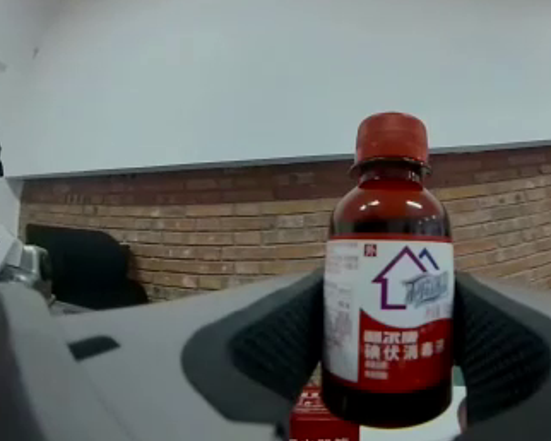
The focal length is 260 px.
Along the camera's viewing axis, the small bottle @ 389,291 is eighty-eight millimetres out.
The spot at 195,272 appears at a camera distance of one thousand two hundred twenty-seven millimetres.
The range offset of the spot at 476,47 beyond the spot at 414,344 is six hundred fifty millimetres.
